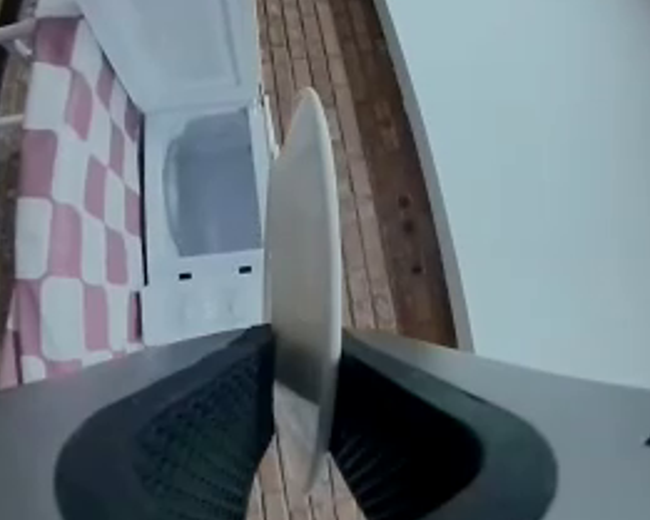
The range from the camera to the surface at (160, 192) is 62.9cm.
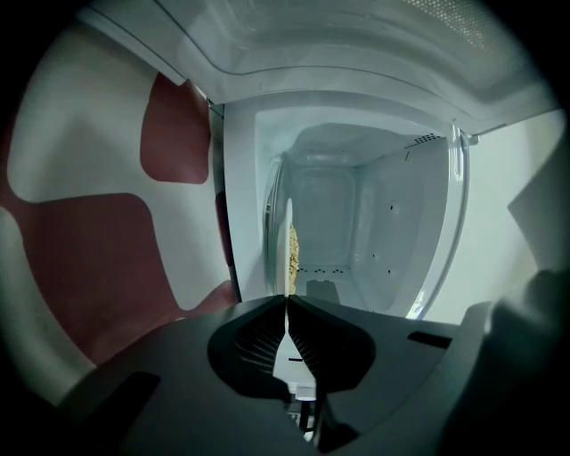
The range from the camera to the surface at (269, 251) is 13.6cm.
